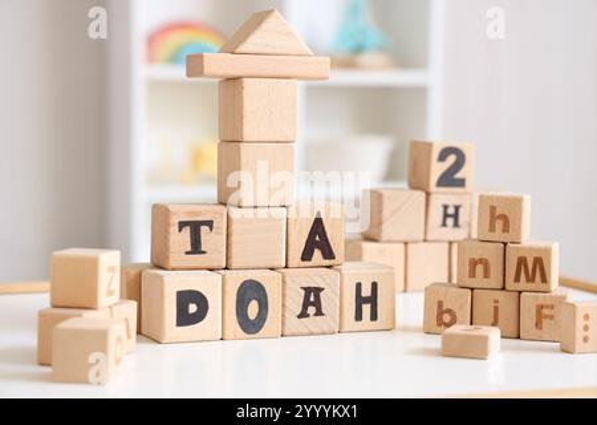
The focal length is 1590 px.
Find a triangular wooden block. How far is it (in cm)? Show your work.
Location: (265, 37)
Endpoints: (232, 35), (305, 44)
Apparent size = √((305 − 232)² + (44 − 35)²) = 74 px
Physical size ≈ 4.4 cm
Distance from the camera = focal length × physical size / apparent size = 1590 × 4.4 / 74 = 94.5 cm
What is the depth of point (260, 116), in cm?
94.9
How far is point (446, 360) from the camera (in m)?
0.874
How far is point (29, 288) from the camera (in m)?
1.092
